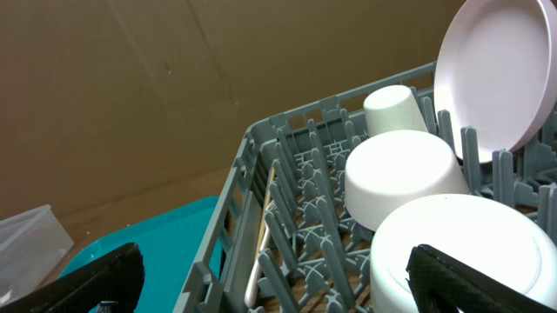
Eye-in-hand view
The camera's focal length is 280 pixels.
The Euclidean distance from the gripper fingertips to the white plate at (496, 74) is 35.6 cm.
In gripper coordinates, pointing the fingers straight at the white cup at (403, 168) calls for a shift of 11.4 cm to the right and 4.5 cm down.
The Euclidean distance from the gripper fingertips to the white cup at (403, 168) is 19.8 cm.
